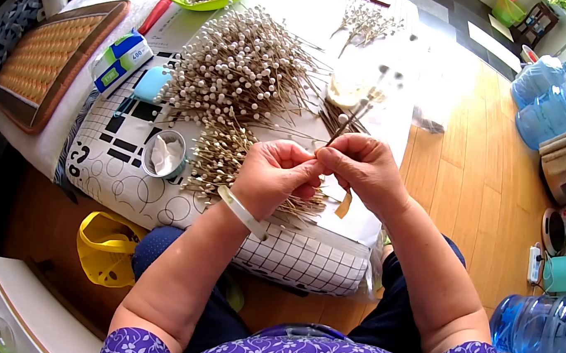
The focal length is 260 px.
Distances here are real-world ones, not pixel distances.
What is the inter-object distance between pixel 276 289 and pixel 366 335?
0.396m

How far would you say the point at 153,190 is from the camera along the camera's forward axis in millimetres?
402

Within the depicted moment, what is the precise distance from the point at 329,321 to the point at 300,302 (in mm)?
119

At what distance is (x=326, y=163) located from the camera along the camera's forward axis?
275 millimetres

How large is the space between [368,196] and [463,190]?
2.750 feet

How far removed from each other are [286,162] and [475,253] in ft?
3.026

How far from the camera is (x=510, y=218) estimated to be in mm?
792

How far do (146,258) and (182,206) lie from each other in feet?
0.361

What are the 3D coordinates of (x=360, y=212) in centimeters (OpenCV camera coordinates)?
(12.6, 5.9, 40.0)

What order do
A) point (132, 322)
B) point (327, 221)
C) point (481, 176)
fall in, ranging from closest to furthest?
point (132, 322) < point (327, 221) < point (481, 176)

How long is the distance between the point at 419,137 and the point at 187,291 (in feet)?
3.164

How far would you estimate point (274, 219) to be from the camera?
1.266 feet

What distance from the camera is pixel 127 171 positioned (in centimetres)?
41.3

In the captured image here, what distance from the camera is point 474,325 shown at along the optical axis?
205 millimetres

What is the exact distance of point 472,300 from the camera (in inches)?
8.88

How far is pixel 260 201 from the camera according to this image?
0.848 ft

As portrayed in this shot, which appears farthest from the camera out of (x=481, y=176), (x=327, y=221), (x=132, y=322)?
(x=481, y=176)

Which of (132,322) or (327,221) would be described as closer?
(132,322)

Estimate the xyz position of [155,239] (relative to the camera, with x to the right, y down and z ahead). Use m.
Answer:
(-0.185, 0.085, 0.324)

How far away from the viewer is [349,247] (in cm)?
38.1

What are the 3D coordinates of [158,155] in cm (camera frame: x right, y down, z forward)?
(-21.2, -4.0, 39.6)

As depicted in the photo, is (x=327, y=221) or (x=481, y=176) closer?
(x=327, y=221)
